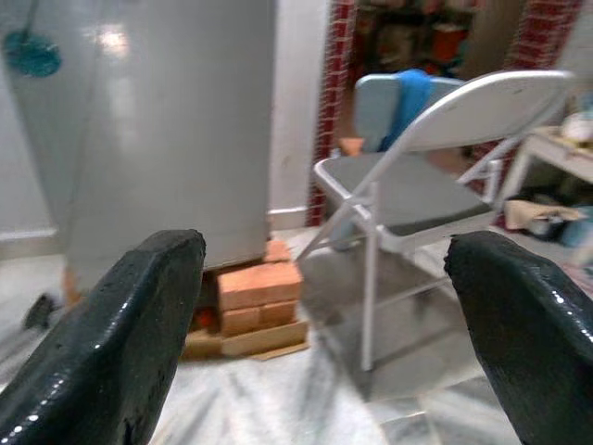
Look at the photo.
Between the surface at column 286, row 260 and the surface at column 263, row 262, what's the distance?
Approximately 2.4 inches.
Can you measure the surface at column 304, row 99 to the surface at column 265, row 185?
Approximately 18.0 inches.
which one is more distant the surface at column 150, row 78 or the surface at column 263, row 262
The surface at column 263, row 262.
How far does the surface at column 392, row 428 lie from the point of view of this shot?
Approximately 32.6 inches.
